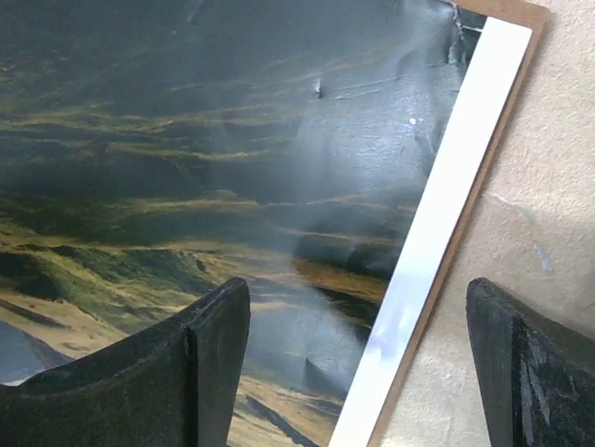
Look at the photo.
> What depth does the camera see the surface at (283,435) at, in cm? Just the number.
18.6
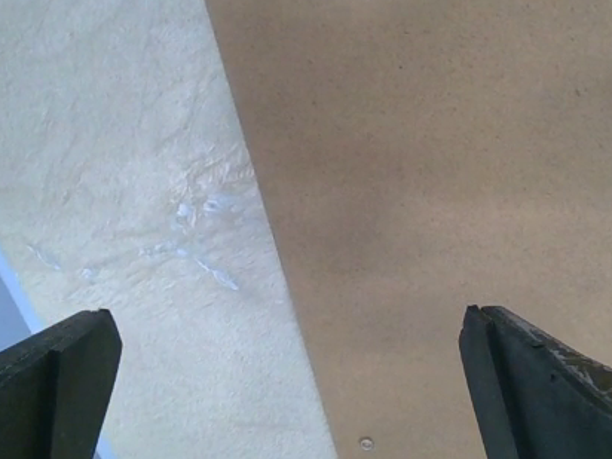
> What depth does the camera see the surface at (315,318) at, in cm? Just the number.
21.2
